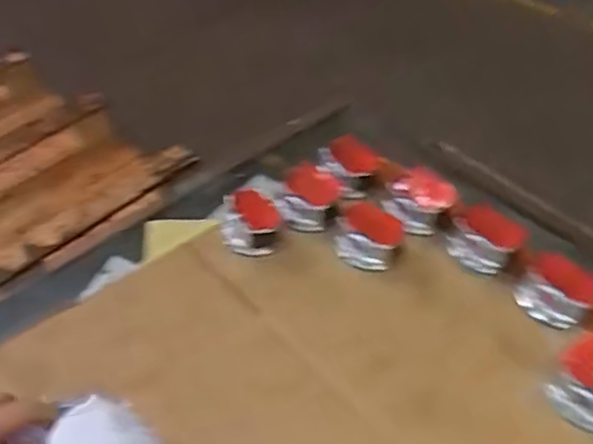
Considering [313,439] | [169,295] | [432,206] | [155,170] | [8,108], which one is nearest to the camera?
[313,439]

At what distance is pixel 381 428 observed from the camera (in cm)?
56.6

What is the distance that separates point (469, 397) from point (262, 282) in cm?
23.0

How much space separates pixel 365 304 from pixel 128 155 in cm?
131.8

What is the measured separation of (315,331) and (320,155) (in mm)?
233

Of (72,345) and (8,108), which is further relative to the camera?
(8,108)

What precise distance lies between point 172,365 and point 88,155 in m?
1.381

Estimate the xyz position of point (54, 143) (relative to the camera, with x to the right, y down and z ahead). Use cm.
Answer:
(-72.3, -23.6, 184.9)

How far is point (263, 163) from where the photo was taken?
0.872 m

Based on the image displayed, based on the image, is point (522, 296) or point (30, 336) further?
point (522, 296)

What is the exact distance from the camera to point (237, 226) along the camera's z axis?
68.1 centimetres

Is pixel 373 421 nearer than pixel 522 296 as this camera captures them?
Yes

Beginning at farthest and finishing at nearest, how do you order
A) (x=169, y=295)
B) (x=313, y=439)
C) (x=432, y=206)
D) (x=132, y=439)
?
(x=432, y=206), (x=169, y=295), (x=313, y=439), (x=132, y=439)

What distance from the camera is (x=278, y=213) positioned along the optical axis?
71.8 centimetres

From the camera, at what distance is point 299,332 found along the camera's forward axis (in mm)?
628

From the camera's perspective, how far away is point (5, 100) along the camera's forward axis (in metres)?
2.061

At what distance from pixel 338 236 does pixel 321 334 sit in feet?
0.399

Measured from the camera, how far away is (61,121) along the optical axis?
6.316 ft

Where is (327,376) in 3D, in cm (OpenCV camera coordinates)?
(2.9, 14.5, 59.9)

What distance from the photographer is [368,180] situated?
764mm

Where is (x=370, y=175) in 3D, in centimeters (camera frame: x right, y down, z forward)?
(8.6, -5.4, 75.3)

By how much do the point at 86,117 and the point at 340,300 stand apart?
1.423m

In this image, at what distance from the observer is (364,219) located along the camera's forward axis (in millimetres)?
737
